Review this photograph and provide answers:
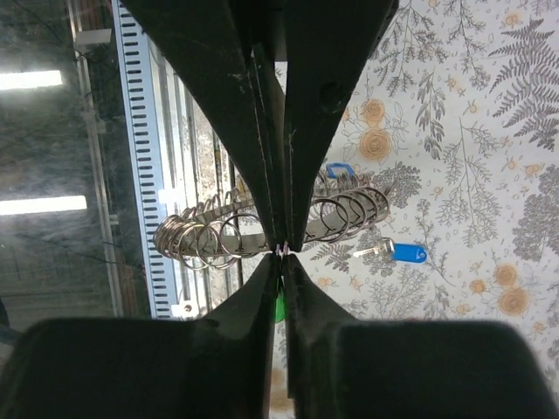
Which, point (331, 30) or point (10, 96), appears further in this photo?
point (10, 96)

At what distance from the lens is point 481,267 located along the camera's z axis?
0.455 metres

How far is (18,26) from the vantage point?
0.423 metres

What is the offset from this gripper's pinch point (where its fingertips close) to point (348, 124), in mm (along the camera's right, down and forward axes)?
(84, -130, 279)

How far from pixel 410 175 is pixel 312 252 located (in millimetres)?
162

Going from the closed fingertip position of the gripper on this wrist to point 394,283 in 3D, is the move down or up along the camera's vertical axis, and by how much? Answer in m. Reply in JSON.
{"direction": "down", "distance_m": 0.076}

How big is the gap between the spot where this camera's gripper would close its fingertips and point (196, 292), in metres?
0.360

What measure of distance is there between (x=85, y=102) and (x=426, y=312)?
53.4 cm

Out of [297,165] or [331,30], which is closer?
[331,30]

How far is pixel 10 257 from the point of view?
478mm

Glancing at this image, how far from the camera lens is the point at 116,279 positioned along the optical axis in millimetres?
479

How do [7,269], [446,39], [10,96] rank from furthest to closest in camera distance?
[7,269] → [10,96] → [446,39]

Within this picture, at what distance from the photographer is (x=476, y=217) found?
0.443 m

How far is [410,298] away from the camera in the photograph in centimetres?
46.6

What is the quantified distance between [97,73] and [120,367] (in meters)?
0.494

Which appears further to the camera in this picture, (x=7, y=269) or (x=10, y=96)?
(x=7, y=269)

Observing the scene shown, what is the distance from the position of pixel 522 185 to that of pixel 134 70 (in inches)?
20.25

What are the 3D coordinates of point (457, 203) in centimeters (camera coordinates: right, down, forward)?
(22.6, -1.2, 44.1)

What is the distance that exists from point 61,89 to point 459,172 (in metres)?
0.521

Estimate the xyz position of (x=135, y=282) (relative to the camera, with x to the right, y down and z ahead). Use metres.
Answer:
(-0.206, 0.097, 0.478)

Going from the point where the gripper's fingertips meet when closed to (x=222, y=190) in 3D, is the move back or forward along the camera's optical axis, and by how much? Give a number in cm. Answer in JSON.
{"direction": "forward", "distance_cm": 30.1}

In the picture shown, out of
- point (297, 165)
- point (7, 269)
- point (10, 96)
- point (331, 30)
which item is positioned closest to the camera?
point (331, 30)

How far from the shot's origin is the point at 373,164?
17.18 inches

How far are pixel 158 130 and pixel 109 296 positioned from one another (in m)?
0.245

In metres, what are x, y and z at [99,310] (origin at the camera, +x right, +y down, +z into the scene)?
(-0.264, 0.140, 0.488)

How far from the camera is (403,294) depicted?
1.527 feet

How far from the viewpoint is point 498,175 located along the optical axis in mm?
432
